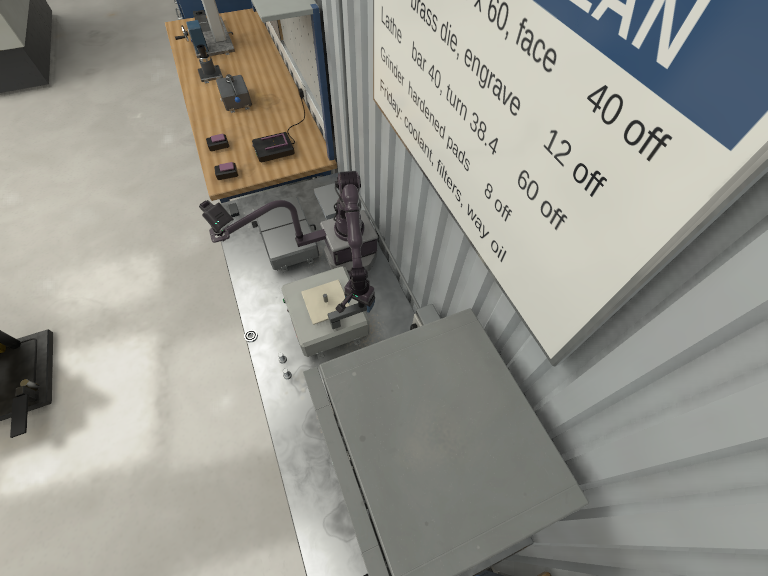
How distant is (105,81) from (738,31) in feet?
17.025

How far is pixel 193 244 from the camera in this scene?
2.948 m

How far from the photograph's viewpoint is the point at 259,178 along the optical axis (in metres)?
2.117

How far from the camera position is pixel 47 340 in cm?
246.2

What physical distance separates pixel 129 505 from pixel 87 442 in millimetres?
453

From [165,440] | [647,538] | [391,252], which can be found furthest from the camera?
[165,440]

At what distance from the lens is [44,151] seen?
345.3cm

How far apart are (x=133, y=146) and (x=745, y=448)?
4.288 m

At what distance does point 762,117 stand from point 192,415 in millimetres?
2572

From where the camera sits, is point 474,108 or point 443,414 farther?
point 443,414

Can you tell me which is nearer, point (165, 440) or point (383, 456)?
point (383, 456)

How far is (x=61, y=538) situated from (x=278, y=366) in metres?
1.553

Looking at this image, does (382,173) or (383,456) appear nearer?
(383,456)

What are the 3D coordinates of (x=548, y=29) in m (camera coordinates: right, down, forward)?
(0.231, -0.363, 0.556)

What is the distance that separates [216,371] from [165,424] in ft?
1.262

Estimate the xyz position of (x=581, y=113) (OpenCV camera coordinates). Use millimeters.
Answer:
(274, -242, 550)

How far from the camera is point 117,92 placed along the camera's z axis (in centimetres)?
393.6

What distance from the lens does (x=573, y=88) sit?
549 millimetres

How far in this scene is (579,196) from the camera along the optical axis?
0.601 meters

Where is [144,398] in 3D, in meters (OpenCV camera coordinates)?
(-1.411, 0.651, 2.334)

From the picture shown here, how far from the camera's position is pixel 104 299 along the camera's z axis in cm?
268.2

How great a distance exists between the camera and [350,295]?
134.8 centimetres

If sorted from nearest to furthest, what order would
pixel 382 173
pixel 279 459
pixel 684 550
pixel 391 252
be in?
1. pixel 684 550
2. pixel 279 459
3. pixel 382 173
4. pixel 391 252
